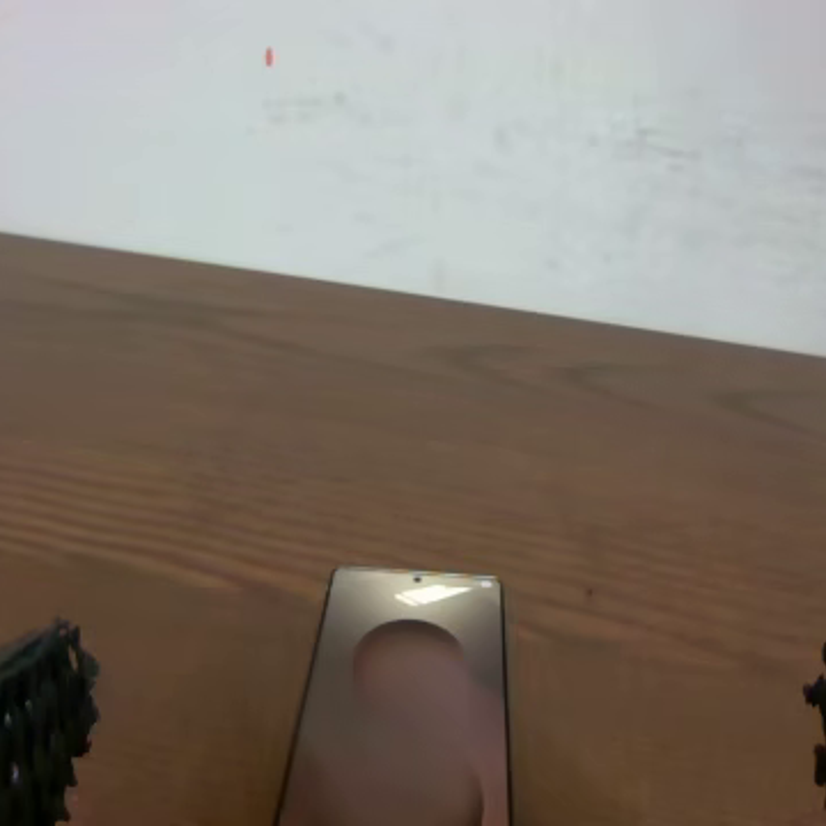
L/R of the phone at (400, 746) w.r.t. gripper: left
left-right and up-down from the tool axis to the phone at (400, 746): left by 2.4 centimetres, down by 14.8 centimetres
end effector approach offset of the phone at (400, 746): 11.2 centimetres
